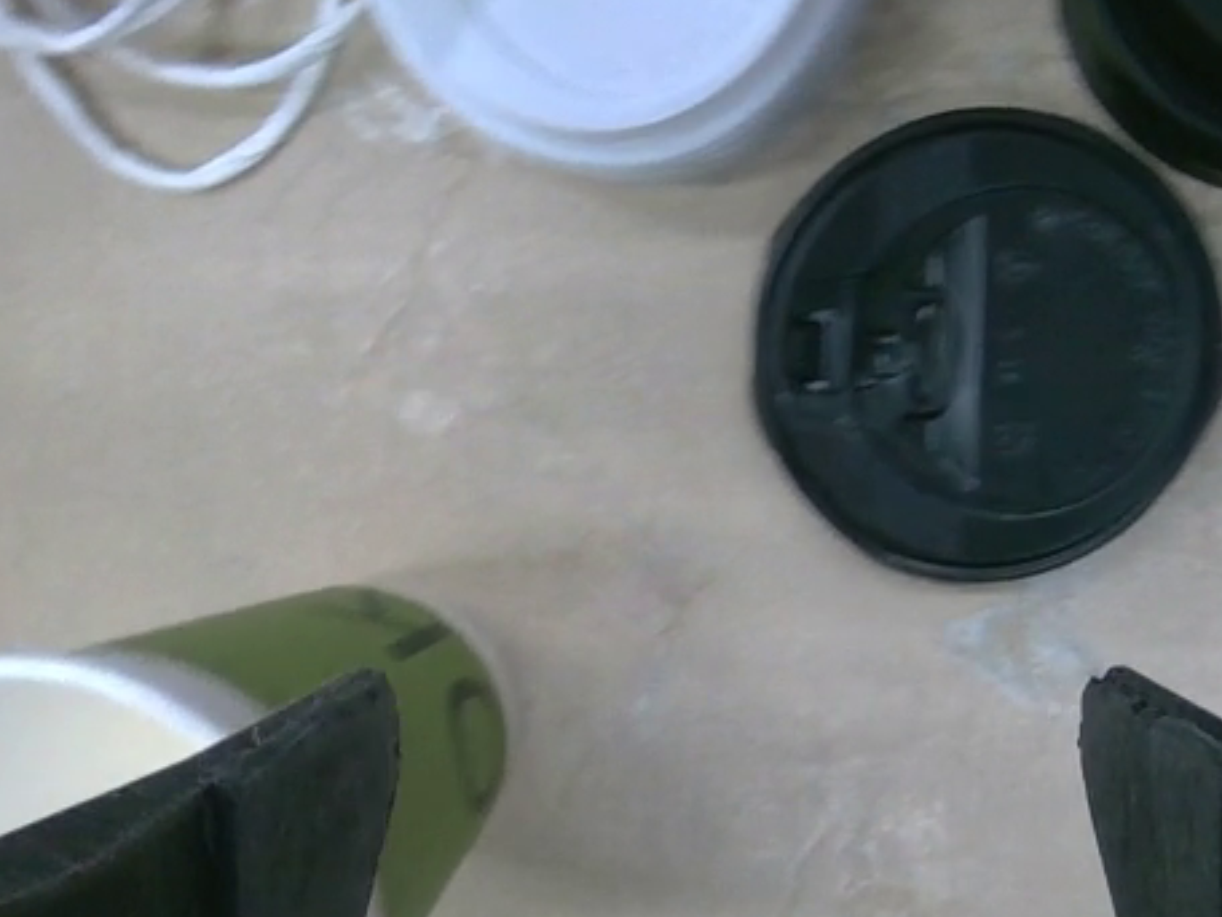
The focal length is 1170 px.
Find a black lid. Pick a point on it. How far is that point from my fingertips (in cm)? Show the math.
Where the fingertips would meet: at (737, 693), depth ≈ 15.0 cm
Black lid: at (992, 365), depth ≈ 22.1 cm
Ahead = object depth − fingertip depth = 22.1 − 15.0 = 7.1 cm
Right of the fingertips ≈ 4.8 cm
Down from the fingertips ≈ -5.5 cm
Total distance = √(ahead² + right² + down²) = √(7.1² + 4.8² + (-5.5)²) = 10.2 cm
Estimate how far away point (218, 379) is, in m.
0.262
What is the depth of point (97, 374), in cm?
26.6
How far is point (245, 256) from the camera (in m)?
0.255
